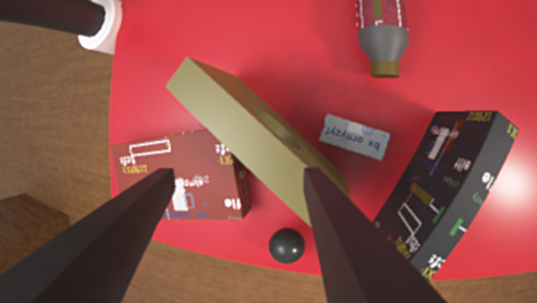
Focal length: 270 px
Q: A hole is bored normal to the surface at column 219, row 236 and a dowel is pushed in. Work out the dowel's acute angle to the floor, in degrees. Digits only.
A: 90
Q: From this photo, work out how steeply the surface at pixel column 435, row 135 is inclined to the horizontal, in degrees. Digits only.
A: 90
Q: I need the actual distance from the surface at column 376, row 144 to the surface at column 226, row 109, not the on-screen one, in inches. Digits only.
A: 5.9
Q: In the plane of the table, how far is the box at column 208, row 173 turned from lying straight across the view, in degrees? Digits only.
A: 8
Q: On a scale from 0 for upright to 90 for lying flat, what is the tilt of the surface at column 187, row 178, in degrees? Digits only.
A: 90
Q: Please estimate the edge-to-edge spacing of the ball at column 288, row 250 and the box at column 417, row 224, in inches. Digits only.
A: 2.8
